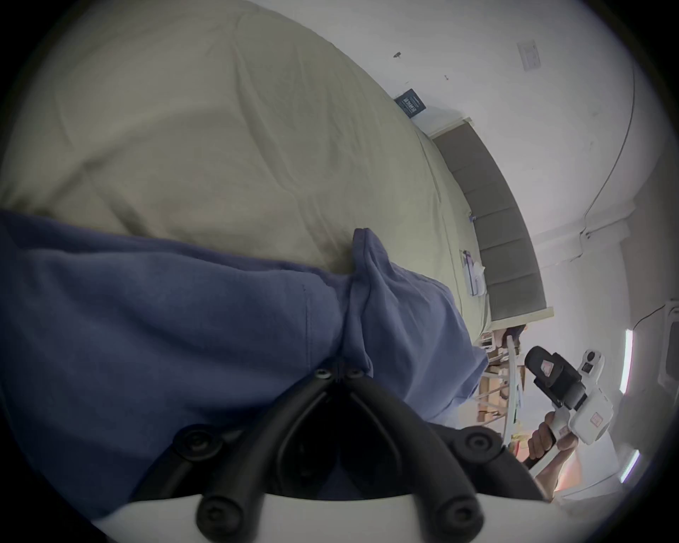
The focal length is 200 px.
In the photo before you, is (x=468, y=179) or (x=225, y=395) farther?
(x=468, y=179)

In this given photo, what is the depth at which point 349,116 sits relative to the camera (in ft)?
0.628

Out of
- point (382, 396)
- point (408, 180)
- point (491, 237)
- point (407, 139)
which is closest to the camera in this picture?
point (382, 396)

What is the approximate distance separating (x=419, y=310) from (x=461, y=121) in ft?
4.626

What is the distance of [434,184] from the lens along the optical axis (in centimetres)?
44.6

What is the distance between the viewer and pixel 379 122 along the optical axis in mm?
261

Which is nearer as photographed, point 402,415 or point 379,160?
point 402,415

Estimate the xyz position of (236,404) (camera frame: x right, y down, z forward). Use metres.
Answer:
(-0.047, 0.060, 0.070)

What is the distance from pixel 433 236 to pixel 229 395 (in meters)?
0.340

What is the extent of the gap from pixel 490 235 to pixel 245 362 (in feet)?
3.405

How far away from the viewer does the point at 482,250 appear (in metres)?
0.784

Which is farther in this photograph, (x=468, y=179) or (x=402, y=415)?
(x=468, y=179)

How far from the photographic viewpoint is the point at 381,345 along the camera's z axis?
0.358ft

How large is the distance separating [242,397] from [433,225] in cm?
35.7

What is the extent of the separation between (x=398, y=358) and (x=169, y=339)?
11.8 cm

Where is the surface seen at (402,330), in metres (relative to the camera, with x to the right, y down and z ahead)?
(0.038, 0.035, 0.115)

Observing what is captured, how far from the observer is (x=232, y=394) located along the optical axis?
7.1 cm

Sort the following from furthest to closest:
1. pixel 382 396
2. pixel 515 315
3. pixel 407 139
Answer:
1. pixel 515 315
2. pixel 407 139
3. pixel 382 396

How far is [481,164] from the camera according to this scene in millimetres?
810

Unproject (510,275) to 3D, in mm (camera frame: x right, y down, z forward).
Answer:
(760, 13, 686)

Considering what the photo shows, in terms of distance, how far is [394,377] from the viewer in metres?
0.107

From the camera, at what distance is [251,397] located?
0.074 meters

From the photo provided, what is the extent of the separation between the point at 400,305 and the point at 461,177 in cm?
111.3
